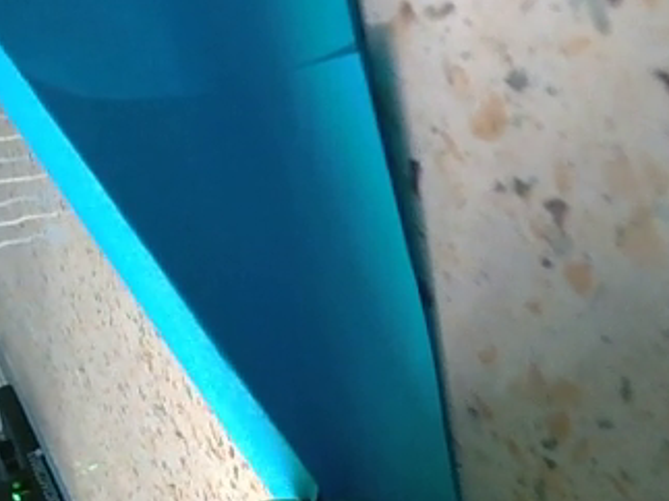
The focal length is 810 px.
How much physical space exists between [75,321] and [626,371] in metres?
0.21

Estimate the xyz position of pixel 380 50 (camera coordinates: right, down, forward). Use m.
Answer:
(0.004, -0.019, 0.077)

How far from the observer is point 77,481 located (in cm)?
33.9

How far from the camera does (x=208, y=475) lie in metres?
0.16

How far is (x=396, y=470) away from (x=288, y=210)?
0.097ft

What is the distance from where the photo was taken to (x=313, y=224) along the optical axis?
0.08 meters

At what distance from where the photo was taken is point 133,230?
0.08 metres

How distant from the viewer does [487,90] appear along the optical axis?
0.07 meters

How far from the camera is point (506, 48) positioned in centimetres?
6.3

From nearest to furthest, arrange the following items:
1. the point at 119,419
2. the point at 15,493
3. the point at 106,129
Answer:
the point at 106,129
the point at 119,419
the point at 15,493

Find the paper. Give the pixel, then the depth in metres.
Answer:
(199, 50), 0.081 metres

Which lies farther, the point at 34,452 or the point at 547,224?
the point at 34,452

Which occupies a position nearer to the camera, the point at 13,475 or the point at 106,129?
the point at 106,129

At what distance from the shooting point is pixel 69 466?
13.62 inches

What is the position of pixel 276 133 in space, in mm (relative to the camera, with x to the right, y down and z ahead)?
(-6, -12, 81)

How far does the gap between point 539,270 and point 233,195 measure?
0.03m

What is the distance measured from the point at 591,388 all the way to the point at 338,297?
0.090 ft

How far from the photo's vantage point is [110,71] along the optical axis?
0.08 metres
